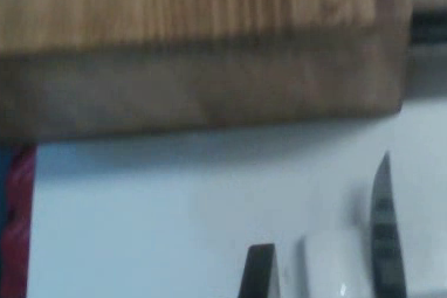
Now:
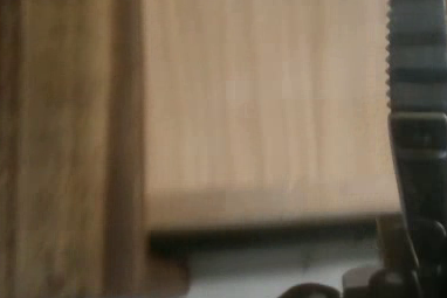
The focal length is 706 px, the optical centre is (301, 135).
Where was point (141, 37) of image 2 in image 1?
out of view
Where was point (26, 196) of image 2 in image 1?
out of view
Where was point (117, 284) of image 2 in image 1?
[388, 10]
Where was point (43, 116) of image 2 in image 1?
out of view
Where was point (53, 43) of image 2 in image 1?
out of view
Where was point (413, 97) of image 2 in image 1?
out of view
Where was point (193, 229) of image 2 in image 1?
out of view
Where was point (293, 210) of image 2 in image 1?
out of view
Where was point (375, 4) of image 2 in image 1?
out of view
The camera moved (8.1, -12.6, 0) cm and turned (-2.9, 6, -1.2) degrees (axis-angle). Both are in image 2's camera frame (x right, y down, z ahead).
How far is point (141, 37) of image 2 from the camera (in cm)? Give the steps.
Same point in image 1: out of view, so can't triangulate
Depth by eye ~ 32.1 cm
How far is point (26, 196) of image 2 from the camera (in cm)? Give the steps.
Same point in image 1: out of view, so can't triangulate
Depth by eye ~ 29.4 cm
